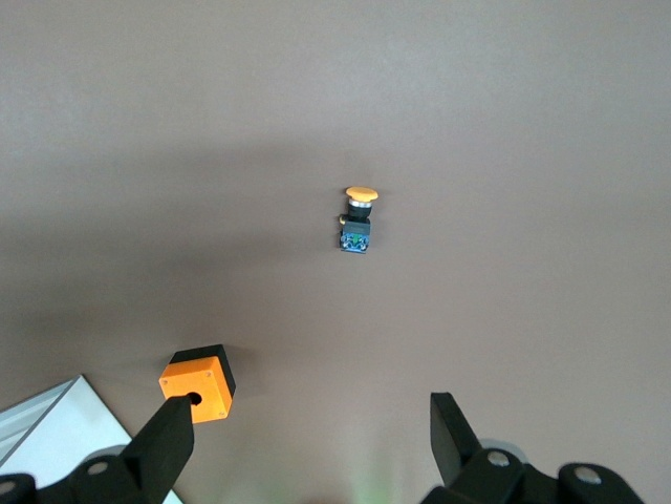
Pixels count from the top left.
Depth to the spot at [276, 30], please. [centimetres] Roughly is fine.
It's roughly 45cm from the lens.
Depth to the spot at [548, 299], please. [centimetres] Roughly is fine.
It's roughly 57cm from the lens.
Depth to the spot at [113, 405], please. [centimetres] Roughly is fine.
It's roughly 60cm from the lens.
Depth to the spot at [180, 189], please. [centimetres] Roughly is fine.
It's roughly 50cm from the lens.
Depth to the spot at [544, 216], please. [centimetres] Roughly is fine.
It's roughly 53cm from the lens.
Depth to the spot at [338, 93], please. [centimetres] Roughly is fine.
It's roughly 47cm from the lens.
